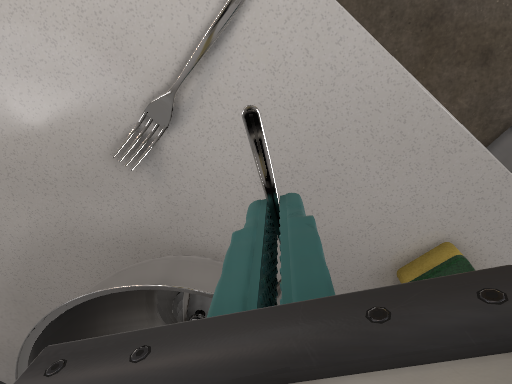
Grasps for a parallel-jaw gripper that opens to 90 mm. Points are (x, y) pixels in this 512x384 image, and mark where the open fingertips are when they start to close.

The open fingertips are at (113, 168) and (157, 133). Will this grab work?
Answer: No

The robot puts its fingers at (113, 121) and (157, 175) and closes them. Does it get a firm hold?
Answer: Yes

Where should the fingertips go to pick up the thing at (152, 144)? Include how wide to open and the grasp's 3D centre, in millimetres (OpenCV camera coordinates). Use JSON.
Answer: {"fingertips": [[116, 131], [157, 162]], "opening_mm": 46, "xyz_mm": [-112, -42, 307]}

